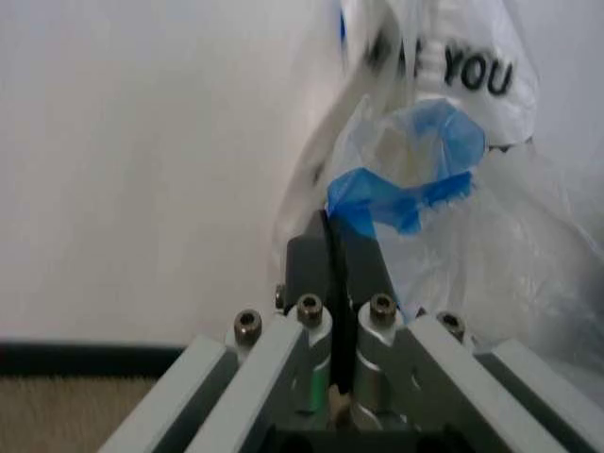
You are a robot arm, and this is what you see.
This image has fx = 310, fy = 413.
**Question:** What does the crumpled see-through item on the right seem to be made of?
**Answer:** Thin clear plastic.

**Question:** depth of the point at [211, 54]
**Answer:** About 14.2 inches from the camera.

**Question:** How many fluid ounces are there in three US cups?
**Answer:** There are 24 US fluid ounces in three US cups.

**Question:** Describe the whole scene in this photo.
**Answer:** A gripper with dark fingertips and grey linkages reaches up from the bottom of the picture over a plain whitish surface. In front of it and to the right are crumpled plastic bags, one white with black lettering and one clear with a blue part. A dark edge and a brownish area show at the lower left.

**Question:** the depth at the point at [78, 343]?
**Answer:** Somewhere near 18.9 inches.

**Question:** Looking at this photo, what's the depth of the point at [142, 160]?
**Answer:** 15.4 inches.

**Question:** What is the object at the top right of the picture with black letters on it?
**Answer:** It looks like a white plastic bag with black printing on it.

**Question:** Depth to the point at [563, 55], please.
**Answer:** Roughly 17.5 inches from the viewpoint.

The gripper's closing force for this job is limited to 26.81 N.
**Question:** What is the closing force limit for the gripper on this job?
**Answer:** The closing force limit is 26.81 N.

